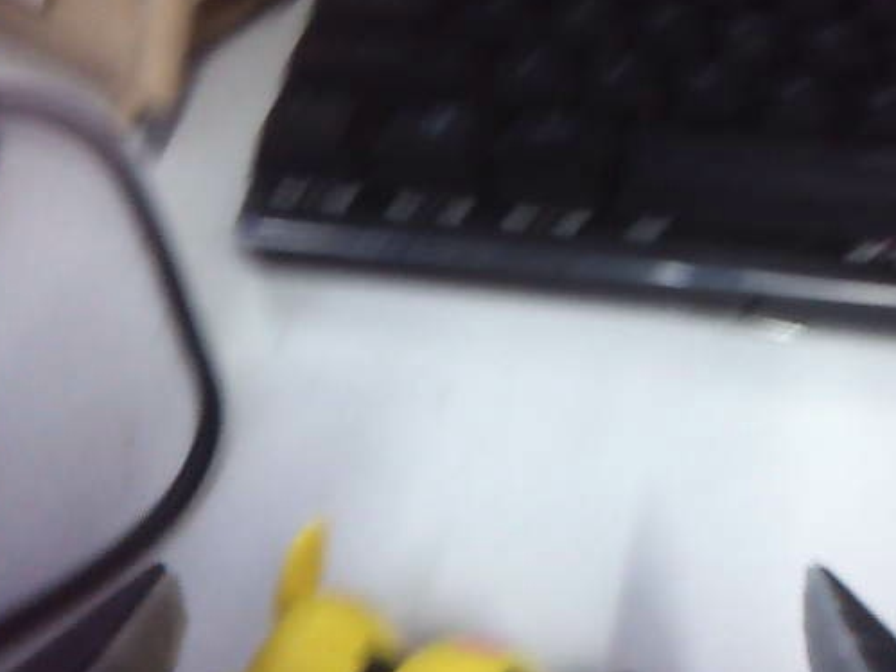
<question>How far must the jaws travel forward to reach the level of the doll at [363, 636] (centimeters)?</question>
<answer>I'd say 1.8 cm.</answer>
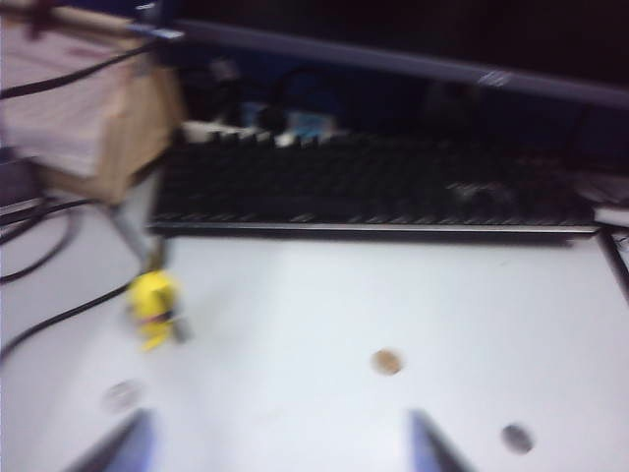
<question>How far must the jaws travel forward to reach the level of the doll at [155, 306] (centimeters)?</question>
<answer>I'd say 15.4 cm.</answer>
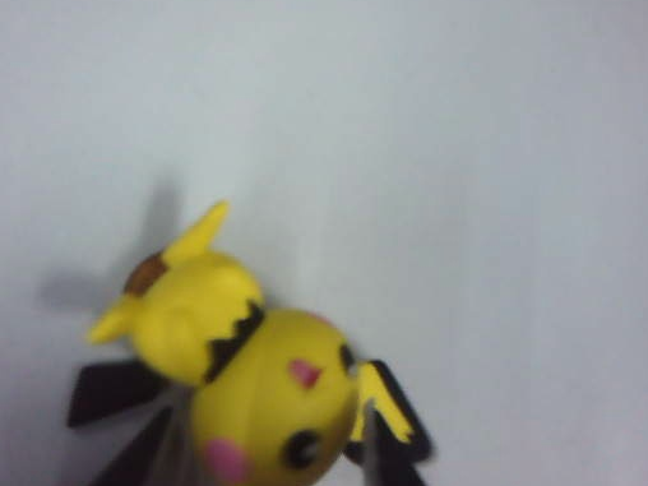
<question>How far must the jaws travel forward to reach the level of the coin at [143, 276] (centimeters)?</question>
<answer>I'd say 1.7 cm.</answer>
